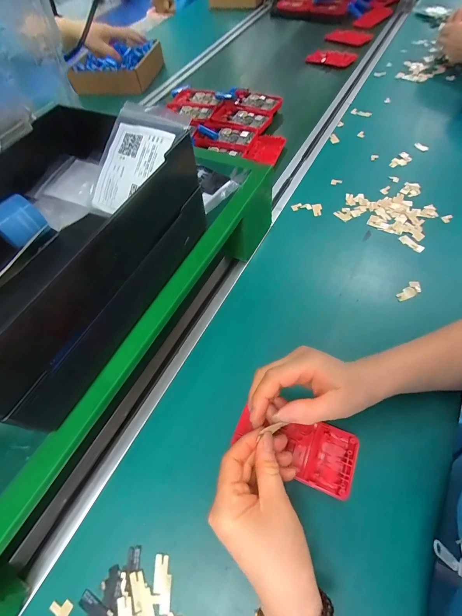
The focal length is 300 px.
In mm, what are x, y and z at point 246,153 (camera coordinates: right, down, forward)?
(29, -297, 572)

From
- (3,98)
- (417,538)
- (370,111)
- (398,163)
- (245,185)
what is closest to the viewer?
(3,98)

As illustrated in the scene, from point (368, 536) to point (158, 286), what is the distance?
33.7 cm

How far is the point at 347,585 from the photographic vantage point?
0.27 meters

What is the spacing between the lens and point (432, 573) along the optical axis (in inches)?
10.77

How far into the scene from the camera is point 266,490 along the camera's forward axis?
22.6 centimetres

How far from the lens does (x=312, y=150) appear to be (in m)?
0.58

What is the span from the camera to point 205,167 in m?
0.40

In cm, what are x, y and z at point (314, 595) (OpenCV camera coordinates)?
(5.6, 19.2, 19.9)

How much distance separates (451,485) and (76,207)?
0.46 metres

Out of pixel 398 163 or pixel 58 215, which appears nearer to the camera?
pixel 58 215

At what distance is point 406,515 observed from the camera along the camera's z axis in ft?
0.99

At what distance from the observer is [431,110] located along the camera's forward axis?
2.036ft

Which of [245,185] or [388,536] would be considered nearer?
[388,536]

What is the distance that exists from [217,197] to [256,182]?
0.06 metres

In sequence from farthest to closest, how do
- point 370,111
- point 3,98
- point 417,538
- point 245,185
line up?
1. point 370,111
2. point 245,185
3. point 417,538
4. point 3,98

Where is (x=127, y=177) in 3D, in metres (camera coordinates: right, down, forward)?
(-0.090, -0.115, 0.261)

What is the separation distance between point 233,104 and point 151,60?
30.9 cm

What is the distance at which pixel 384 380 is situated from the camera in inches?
10.85

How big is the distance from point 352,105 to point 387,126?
0.09 m

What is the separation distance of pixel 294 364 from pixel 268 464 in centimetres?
8.3

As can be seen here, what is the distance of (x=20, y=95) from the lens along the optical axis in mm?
271
